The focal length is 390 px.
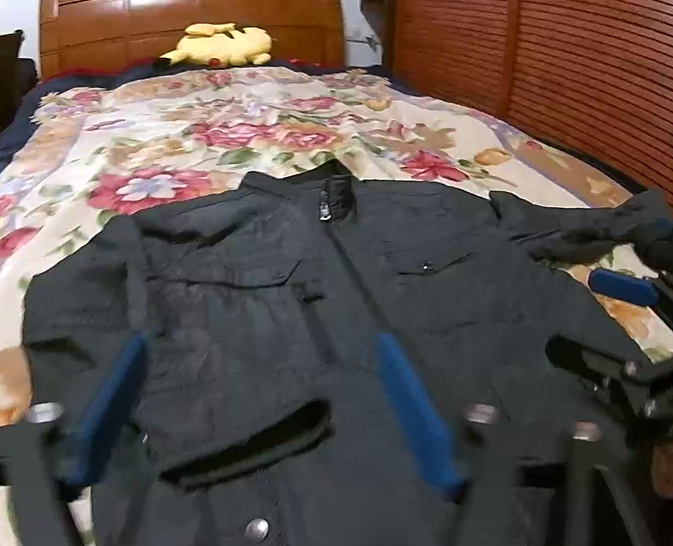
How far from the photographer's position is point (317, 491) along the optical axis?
0.213 metres

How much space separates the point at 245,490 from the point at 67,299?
23.9 cm

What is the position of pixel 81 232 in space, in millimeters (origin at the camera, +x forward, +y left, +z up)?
(421, 322, 47)

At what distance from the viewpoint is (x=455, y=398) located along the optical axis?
0.089m

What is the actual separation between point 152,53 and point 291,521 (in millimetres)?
1670

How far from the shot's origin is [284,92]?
1123 millimetres

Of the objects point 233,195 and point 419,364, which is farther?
point 233,195

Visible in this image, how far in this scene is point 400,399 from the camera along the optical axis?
0.338 feet

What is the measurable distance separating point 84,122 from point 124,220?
2.354 ft

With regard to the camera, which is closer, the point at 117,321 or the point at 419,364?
the point at 419,364

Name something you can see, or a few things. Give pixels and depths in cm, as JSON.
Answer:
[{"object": "floral bedspread", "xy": [159, 142], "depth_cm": 72.3}]

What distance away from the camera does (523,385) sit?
11.43 inches

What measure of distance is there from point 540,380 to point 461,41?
1213 mm

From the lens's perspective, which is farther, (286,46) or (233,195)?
(286,46)

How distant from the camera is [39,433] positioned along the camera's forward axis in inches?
2.32

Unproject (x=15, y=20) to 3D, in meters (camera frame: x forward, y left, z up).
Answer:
(0.975, 1.327, 1.085)

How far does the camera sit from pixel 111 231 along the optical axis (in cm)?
36.4

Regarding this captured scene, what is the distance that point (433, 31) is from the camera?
1.214 metres
